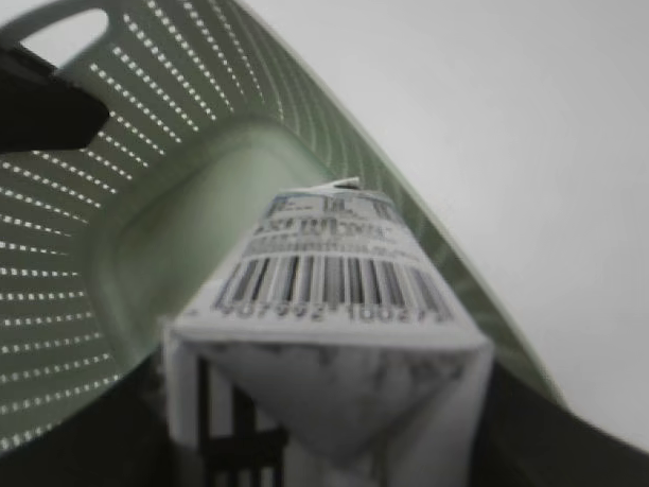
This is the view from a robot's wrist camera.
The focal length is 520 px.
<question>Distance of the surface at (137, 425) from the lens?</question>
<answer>It's roughly 7.2 centimetres from the lens.</answer>
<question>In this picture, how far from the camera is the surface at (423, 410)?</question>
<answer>That's 7.2 centimetres.</answer>
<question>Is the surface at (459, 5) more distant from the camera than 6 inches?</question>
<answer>yes</answer>
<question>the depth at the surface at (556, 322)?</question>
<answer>Its depth is about 30.5 centimetres.</answer>
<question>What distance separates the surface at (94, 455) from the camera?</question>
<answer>Around 6.5 centimetres.</answer>
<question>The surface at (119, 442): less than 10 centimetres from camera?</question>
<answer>yes</answer>
